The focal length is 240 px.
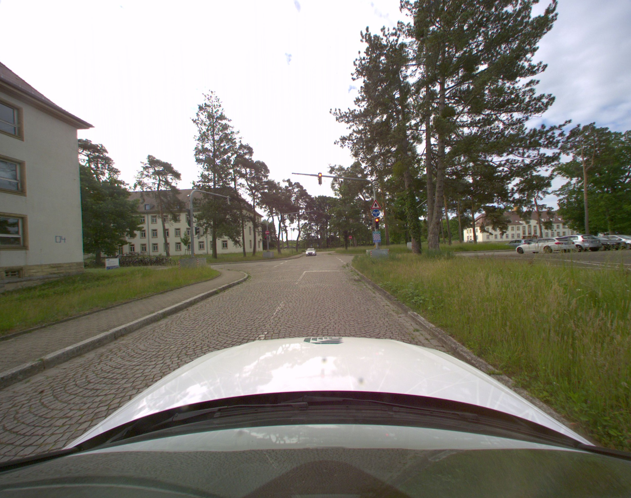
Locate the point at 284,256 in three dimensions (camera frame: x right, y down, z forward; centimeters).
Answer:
(-595, 144, 3964)

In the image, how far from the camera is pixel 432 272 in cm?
643

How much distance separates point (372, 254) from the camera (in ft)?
58.0

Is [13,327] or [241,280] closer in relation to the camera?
[13,327]

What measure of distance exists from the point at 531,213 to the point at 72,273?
10546 centimetres

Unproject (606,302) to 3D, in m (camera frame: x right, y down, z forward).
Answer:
(4.36, 0.82, 3.59)

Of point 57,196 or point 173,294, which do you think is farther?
point 57,196

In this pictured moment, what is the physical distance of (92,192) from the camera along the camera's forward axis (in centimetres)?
3083

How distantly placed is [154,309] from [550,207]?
101235 mm

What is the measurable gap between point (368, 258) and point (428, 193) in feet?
27.4

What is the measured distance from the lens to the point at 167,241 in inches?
2321

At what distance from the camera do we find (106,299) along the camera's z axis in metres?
6.93

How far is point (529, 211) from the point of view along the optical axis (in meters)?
75.6

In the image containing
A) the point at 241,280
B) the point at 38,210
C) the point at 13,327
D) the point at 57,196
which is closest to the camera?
the point at 13,327

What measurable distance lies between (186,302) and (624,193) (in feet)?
304

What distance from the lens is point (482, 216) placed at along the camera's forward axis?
4071 cm

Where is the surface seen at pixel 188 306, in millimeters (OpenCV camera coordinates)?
(-3984, 1777, 7153)

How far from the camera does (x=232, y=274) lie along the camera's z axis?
51.2ft

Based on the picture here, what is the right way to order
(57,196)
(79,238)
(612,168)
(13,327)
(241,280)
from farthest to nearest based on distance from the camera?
(612,168) > (79,238) > (57,196) > (241,280) > (13,327)

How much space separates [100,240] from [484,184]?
4311 cm

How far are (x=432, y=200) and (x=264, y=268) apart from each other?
47.3 ft

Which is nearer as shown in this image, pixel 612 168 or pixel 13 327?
pixel 13 327

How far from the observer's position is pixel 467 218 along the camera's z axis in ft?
248
